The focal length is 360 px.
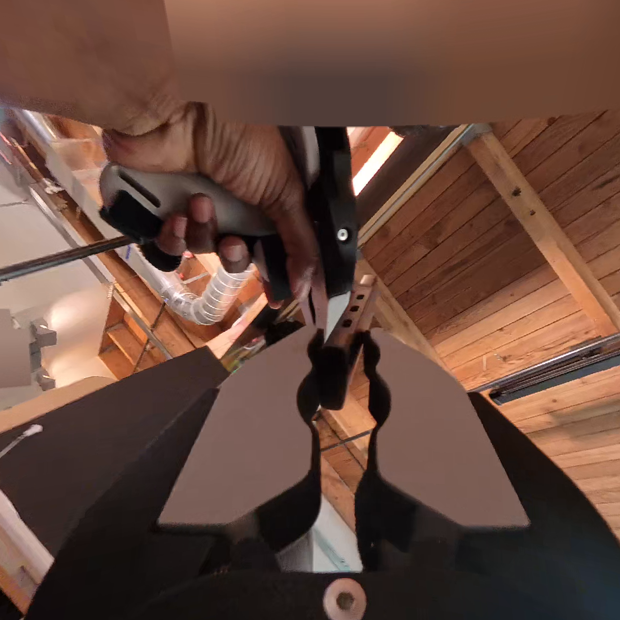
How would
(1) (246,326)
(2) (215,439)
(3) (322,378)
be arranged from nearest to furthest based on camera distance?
(2) (215,439) → (3) (322,378) → (1) (246,326)

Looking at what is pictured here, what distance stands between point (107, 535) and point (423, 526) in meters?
0.055

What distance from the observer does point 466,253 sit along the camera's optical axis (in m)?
2.533

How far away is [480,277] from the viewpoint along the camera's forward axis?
8.287 feet

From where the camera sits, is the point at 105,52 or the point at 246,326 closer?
the point at 105,52

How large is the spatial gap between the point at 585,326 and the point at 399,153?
5.678ft

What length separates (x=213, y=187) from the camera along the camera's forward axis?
183 mm

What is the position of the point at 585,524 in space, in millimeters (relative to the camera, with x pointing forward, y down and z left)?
(55, 38, -49)

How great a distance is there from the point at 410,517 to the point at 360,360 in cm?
378.7

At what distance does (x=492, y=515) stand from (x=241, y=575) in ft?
0.144

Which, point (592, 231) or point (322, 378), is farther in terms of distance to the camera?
point (592, 231)

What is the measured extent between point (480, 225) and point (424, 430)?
2.656 m

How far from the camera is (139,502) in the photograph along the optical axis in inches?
2.61

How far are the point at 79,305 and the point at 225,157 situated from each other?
590.4cm

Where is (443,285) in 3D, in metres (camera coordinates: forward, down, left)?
(2.730, -0.178, -1.034)

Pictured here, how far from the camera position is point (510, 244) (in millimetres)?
2326

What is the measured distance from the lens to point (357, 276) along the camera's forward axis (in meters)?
2.904

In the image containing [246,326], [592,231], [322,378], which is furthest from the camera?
[246,326]

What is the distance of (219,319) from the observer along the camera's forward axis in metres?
3.505

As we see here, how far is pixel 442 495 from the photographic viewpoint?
0.063 metres

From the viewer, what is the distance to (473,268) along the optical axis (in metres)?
2.531

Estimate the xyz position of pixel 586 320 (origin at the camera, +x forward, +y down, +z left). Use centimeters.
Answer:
(218.9, 7.3, -179.6)
